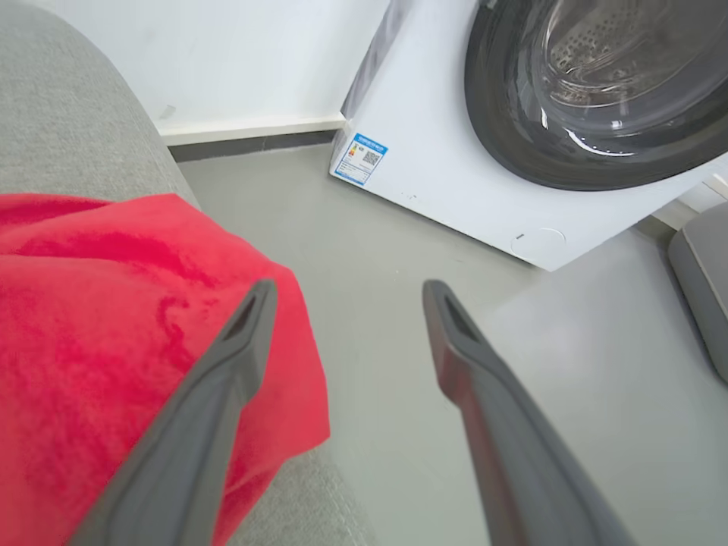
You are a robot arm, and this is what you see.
quick q: the spot at (321, 69) under 40 centimeters from the cam?
Answer:
Nope
The spot at (206, 85) or the spot at (1, 118), farther from camera? Tell me briefly.
Answer:
The spot at (206, 85), by depth.
please estimate depth for the spot at (518, 418)
(in cm) A rough figure will do. Answer in a sentence.
Answer:
It's roughly 7 centimeters from the lens.
Along the viewing direction, how far away is the spot at (163, 72) (cm)? A rough figure will do. Tell me briefly.
Answer:
49 centimeters or so.
For this image, determine the depth of the spot at (292, 36). (in cm) A rough figure will do. Tell me briefly.
Answer:
56 centimeters from the camera.
Depth estimate for the spot at (356, 57), please. (in cm) A rough figure will do. Tell me briefly.
Answer:
Roughly 66 centimeters from the viewpoint.
I'd like to know the distance between the spot at (1, 118) and the spot at (356, 57). (in cm) A rough figure will do. Answer in a sentence.
Answer:
They're about 61 centimeters apart.
